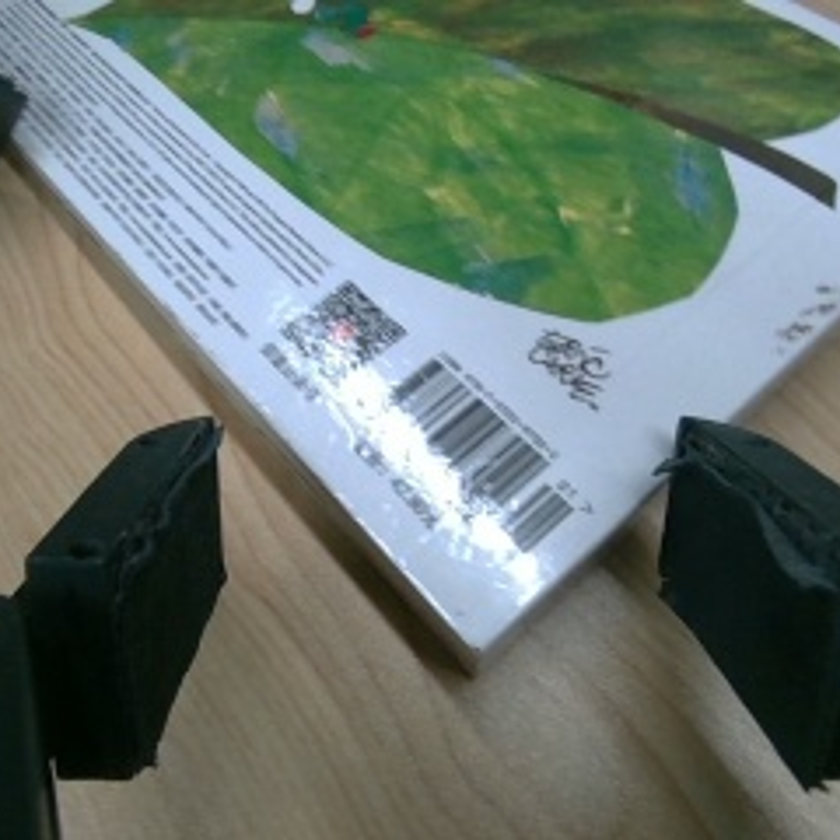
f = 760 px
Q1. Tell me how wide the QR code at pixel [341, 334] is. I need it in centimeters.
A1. 1.2 centimeters.

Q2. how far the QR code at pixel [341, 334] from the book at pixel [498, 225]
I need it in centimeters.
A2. 3.0 centimeters.

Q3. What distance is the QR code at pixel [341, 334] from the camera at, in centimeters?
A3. 10.5 centimeters.

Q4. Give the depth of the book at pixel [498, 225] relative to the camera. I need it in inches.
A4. 4.5 inches.

